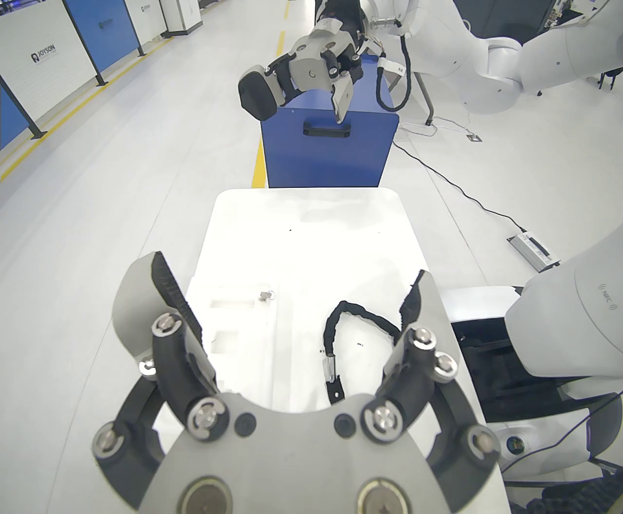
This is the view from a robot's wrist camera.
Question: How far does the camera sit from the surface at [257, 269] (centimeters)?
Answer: 59.7 cm

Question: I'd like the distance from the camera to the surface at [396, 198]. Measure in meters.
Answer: 0.756 m

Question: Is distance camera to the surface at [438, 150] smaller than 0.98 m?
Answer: no

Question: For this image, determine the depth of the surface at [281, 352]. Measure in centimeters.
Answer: 47.6 cm

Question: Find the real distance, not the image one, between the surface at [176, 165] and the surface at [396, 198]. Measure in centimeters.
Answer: 184.2 cm

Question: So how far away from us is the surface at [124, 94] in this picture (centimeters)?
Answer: 282.2 cm

